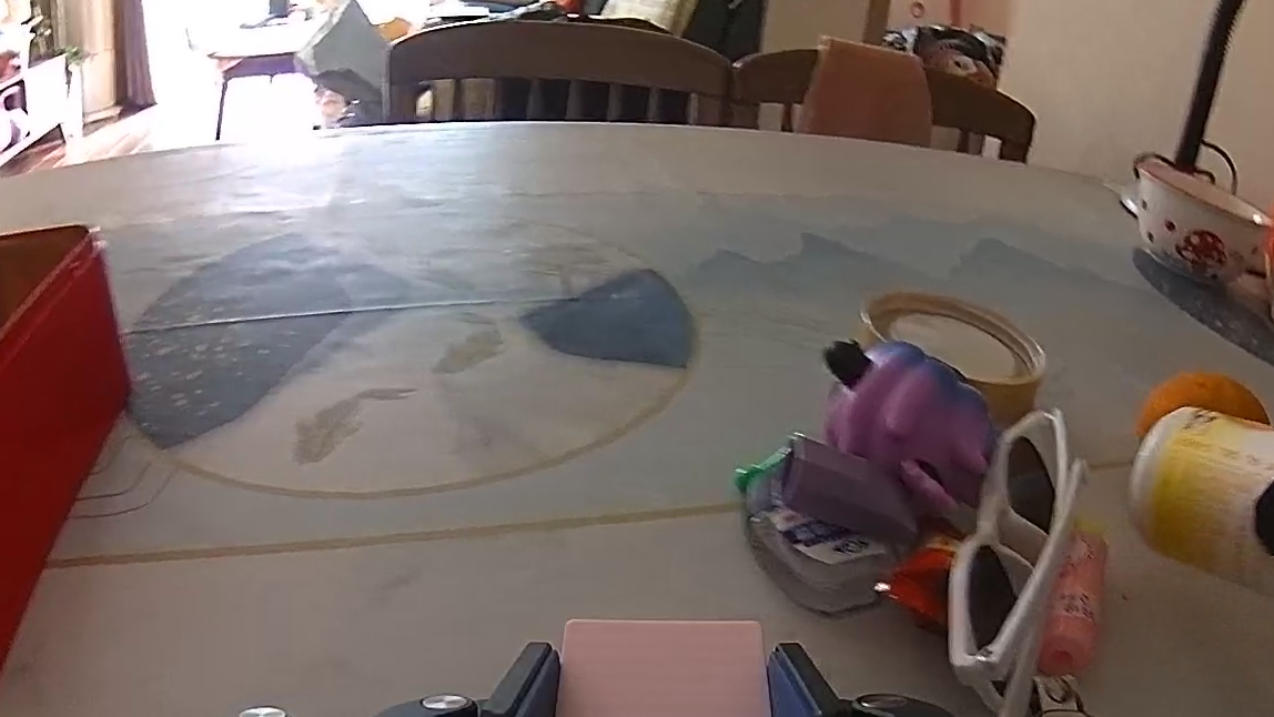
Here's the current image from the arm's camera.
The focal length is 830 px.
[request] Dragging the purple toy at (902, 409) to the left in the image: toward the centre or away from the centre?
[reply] toward the centre
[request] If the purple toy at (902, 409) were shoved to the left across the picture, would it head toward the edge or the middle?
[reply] the middle
